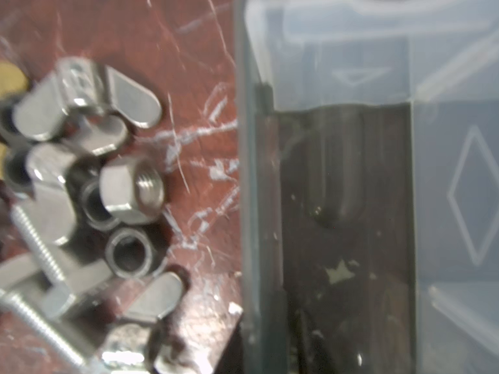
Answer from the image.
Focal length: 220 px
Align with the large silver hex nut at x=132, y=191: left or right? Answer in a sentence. With respect to the fingers, the large silver hex nut at x=132, y=191 is located on the left.
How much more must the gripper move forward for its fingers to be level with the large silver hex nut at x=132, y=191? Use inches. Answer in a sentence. In the gripper's forward direction, the gap from the tips to the large silver hex nut at x=132, y=191 measures 0.4 inches.
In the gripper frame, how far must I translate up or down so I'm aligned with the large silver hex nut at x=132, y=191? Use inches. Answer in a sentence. Aligning the fingers with the large silver hex nut at x=132, y=191, as seen in the wrist camera, takes a vertical move of 2.1 inches up.
